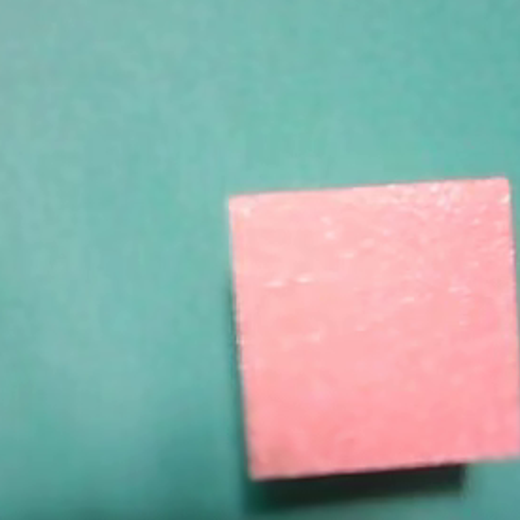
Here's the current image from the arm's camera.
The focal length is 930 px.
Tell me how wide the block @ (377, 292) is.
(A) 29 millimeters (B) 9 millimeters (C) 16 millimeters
(A)
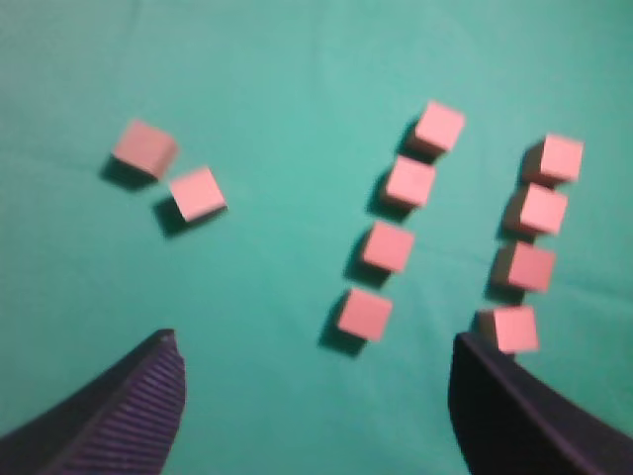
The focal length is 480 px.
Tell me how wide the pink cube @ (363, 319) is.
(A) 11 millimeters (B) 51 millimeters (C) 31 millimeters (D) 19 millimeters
(C)
